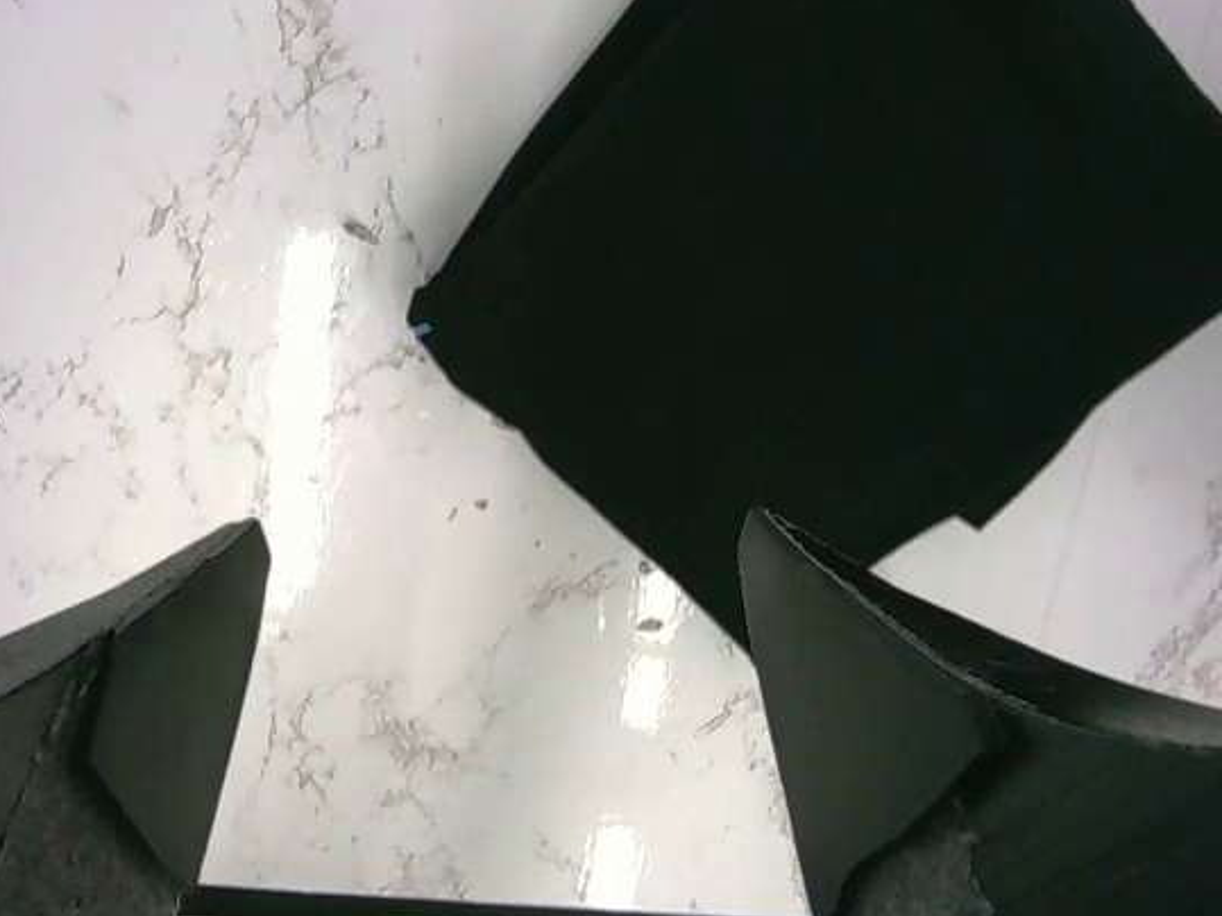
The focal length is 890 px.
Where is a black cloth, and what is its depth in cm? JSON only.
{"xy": [867, 205], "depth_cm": 32.0}
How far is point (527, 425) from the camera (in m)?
0.332
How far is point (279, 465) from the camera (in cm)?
33.6
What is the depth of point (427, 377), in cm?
33.1
